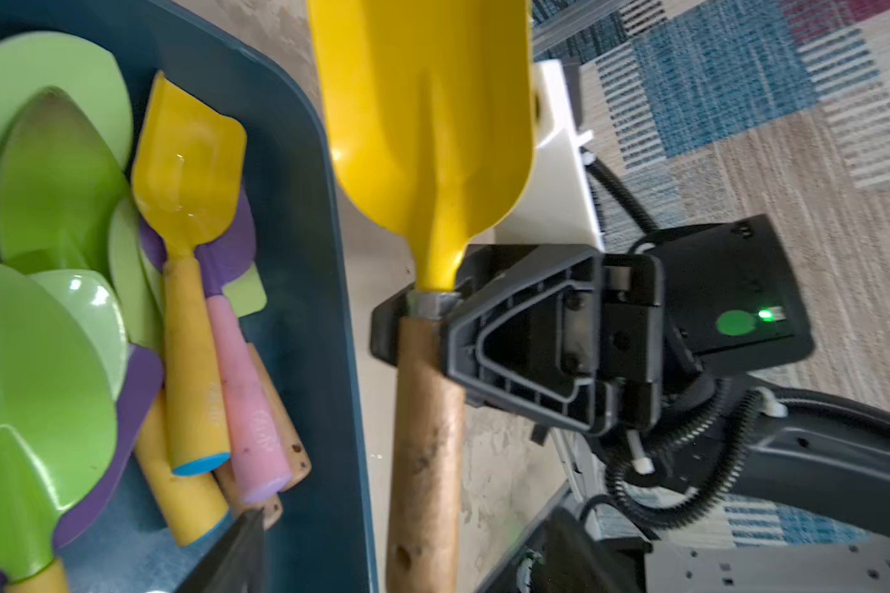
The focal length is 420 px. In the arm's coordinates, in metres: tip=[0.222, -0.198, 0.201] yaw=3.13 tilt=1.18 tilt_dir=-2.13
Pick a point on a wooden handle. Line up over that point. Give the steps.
Wooden handle: at (429, 417)
Where the gripper would land: (111, 478)
Error right in the image: about 0.023 m
Error up in the image: about 0.017 m
Image right, in the arm's axes = (cos(yaw), sin(yaw)) = (cos(3.13), sin(3.13)) = (-1.000, 0.012)
Image up, in the arm's axes = (-sin(yaw), cos(yaw)) = (-0.012, -1.000)
Move = error right * image right + error up * image up = 0.023 * (-1.000, 0.012) + 0.017 * (-0.012, -1.000) = (-0.023, -0.017) m
New position = tip + move = (0.222, -0.198) + (-0.023, -0.017) = (0.199, -0.215) m
Distance to move = sqrt((-0.023)^2 + (-0.017)^2) = 0.029 m
Lined up before the move (within 0.02 m)? 0.029 >= 0.02, so no
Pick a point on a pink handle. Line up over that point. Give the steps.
Pink handle: at (261, 464)
Where the gripper would land: (111, 478)
Error right in the image: about 0.048 m
Error up in the image: about 0.006 m
Image right, in the arm's axes = (cos(yaw), sin(yaw)) = (cos(3.13), sin(3.13)) = (-1.000, 0.012)
Image up, in the arm's axes = (-sin(yaw), cos(yaw)) = (-0.012, -1.000)
Move = error right * image right + error up * image up = 0.048 * (-1.000, 0.012) + 0.006 * (-0.012, -1.000) = (-0.048, -0.005) m
New position = tip + move = (0.222, -0.198) + (-0.048, -0.005) = (0.174, -0.203) m
Distance to move = sqrt((-0.048)^2 + (-0.005)^2) = 0.048 m
Lined up before the move (within 0.02 m)? 0.048 >= 0.02, so no
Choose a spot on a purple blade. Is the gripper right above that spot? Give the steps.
Purple blade: at (143, 380)
Where the gripper would land: (111, 478)
Error right in the image: about 0.001 m
Error up in the image: about 0.040 m
Image right, in the arm's axes = (cos(yaw), sin(yaw)) = (cos(3.13), sin(3.13)) = (-1.000, 0.012)
Image up, in the arm's axes = (-sin(yaw), cos(yaw)) = (-0.012, -1.000)
Move = error right * image right + error up * image up = 0.001 * (-1.000, 0.012) + 0.040 * (-0.012, -1.000) = (-0.001, -0.040) m
New position = tip + move = (0.222, -0.198) + (-0.001, -0.040) = (0.221, -0.238) m
Distance to move = sqrt((-0.001)^2 + (-0.040)^2) = 0.040 m
Lined up (within 0.02 m)? 0.040 >= 0.02, so no
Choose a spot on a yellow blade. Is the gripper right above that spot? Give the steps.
Yellow blade: at (421, 12)
Where the gripper would land: (111, 478)
Error right in the image: about -0.011 m, after correcting for the viewing angle (in raw pixels, the point is right of the landing spot)
Error up in the image: about 0.127 m
Image right, in the arm's axes = (cos(yaw), sin(yaw)) = (cos(3.13), sin(3.13)) = (-1.000, 0.012)
Image up, in the arm's axes = (-sin(yaw), cos(yaw)) = (-0.012, -1.000)
Move = error right * image right + error up * image up = -0.011 * (-1.000, 0.012) + 0.127 * (-0.012, -1.000) = (0.009, -0.127) m
New position = tip + move = (0.222, -0.198) + (0.009, -0.127) = (0.231, -0.325) m
Distance to move = sqrt(0.009^2 + (-0.127)^2) = 0.127 m
Lined up (within 0.02 m)? 0.127 >= 0.02, so no
